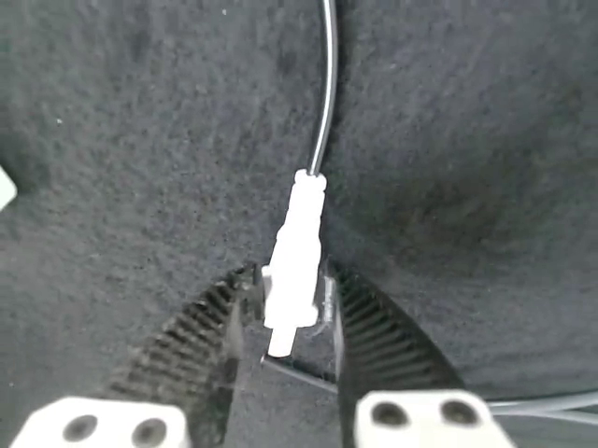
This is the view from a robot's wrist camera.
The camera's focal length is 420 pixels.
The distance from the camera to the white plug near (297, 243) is 11.1 centimeters.
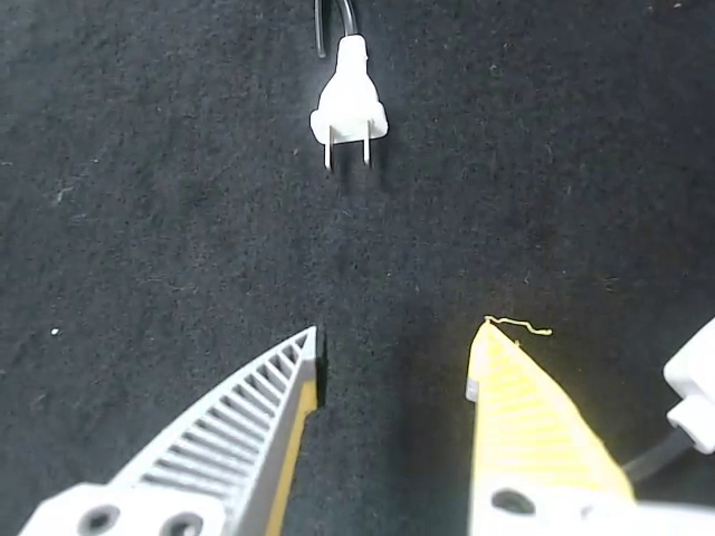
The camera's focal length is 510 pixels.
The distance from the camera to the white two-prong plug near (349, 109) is 16.3 centimeters.
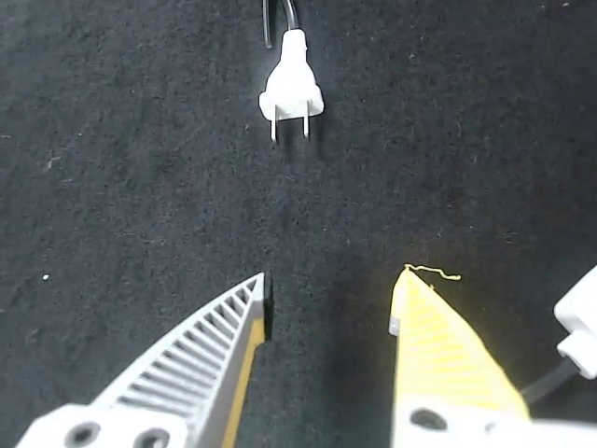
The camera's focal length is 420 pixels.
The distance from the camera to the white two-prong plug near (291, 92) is 16.3 centimeters.
